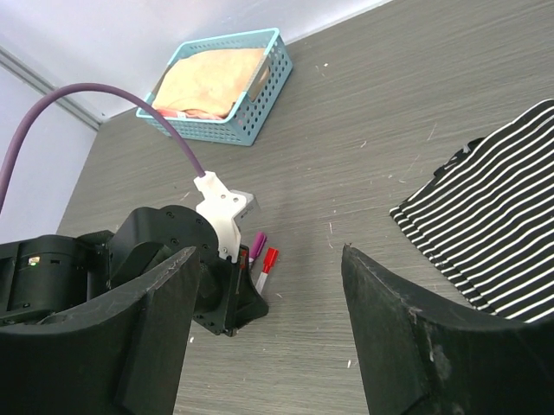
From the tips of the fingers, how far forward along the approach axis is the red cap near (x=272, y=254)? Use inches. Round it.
7 inches

